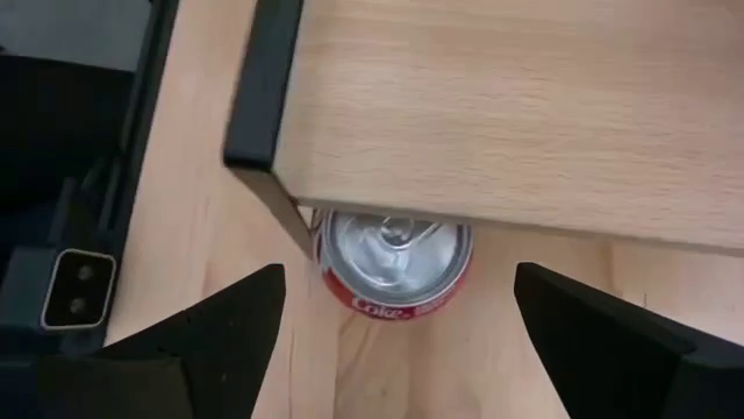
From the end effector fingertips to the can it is 2.4 centimetres.
